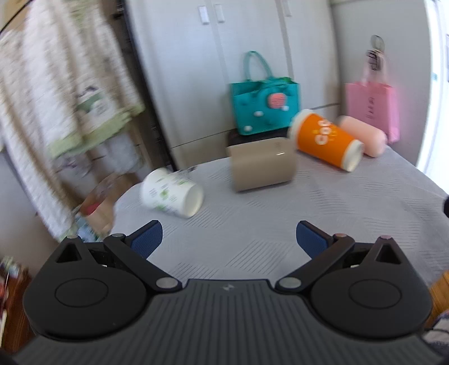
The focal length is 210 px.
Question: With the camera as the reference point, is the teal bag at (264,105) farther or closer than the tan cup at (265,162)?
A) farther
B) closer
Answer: A) farther

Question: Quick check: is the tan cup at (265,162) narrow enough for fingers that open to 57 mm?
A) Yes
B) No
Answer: B) No

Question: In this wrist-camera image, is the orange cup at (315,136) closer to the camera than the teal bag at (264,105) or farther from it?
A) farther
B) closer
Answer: B) closer

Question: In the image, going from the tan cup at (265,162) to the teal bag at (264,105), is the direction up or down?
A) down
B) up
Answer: B) up

